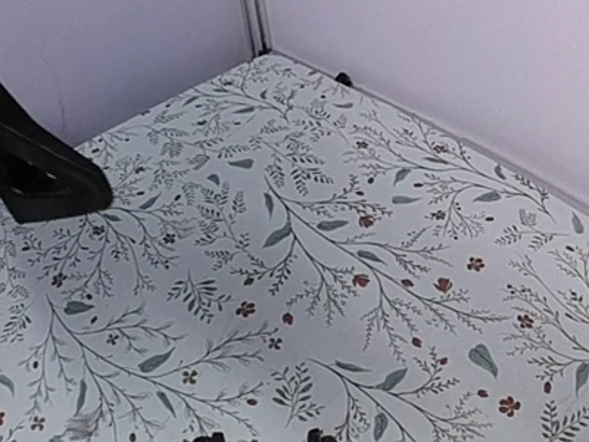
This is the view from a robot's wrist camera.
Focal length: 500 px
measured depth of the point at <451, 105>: 23.3 inches.
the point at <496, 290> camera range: 16.5 inches.
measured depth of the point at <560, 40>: 16.7 inches.
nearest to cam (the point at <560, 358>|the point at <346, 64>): The point at <560, 358>.
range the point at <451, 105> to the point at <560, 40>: 7.2 inches.
